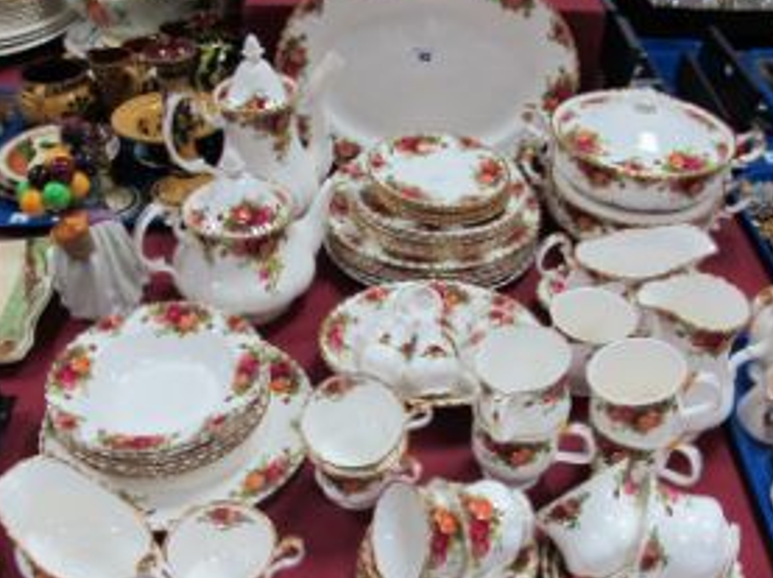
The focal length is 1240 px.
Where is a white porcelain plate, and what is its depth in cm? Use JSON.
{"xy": [431, 48], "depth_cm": 161.7}
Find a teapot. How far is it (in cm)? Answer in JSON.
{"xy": [238, 244], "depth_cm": 125.4}
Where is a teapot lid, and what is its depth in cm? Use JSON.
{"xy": [235, 205], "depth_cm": 126.1}
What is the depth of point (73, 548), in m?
1.077
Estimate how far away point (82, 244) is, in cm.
128.7
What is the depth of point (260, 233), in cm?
125.0
